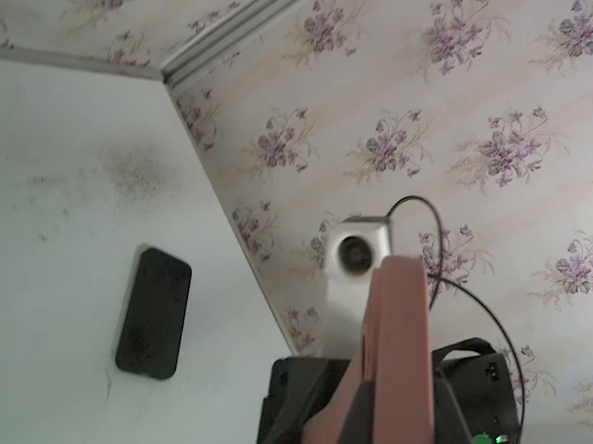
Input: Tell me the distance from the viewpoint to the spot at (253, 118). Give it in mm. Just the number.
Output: 855
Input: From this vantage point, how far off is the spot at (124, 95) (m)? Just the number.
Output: 0.74
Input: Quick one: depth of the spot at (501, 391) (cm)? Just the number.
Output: 30
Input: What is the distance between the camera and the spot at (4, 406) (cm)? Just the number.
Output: 47
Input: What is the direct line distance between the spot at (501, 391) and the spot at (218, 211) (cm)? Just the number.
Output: 59
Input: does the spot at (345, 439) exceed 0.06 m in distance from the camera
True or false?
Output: True.
